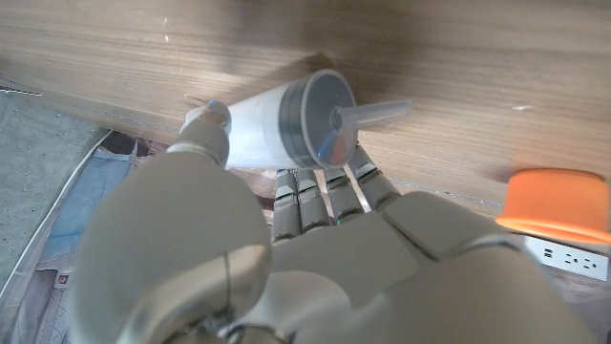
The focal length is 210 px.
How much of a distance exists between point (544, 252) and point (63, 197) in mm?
1345

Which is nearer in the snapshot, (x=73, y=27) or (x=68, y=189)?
(x=73, y=27)

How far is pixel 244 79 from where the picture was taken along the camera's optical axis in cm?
15.4

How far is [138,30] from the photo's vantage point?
0.429 feet

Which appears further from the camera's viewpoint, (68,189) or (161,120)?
(68,189)

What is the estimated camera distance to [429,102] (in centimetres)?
12.1

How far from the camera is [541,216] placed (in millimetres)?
142

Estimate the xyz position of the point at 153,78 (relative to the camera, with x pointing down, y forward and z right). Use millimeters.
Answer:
(-85, 200, -138)

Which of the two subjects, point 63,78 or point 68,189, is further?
point 68,189

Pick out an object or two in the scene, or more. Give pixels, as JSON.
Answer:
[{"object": "orange cap", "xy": [559, 199]}, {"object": "syringe", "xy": [285, 114]}]

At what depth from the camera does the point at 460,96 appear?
109 millimetres

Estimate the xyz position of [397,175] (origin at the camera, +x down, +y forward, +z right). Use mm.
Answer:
(-3, 287, 131)

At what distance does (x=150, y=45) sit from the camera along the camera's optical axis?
145 mm

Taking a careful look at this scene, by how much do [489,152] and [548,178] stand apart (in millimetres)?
39

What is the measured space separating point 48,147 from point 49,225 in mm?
239

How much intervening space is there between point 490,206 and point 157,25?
425 millimetres

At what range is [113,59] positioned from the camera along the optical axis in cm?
18.4

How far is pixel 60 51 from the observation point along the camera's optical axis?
19.7 cm
